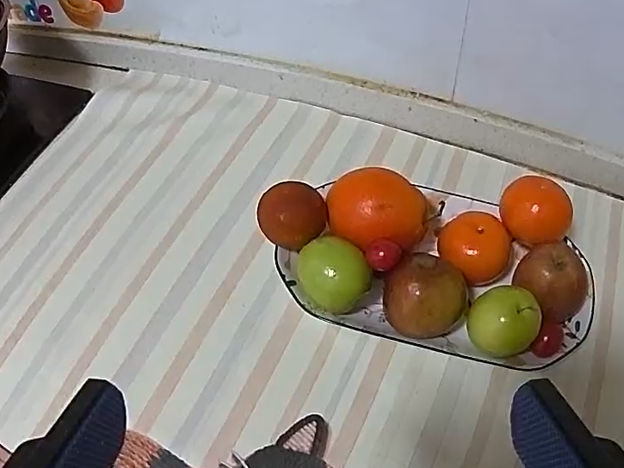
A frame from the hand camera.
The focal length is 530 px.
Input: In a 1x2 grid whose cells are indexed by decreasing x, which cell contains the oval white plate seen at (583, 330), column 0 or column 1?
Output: Column 0.
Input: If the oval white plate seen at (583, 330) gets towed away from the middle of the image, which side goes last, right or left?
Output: Left.
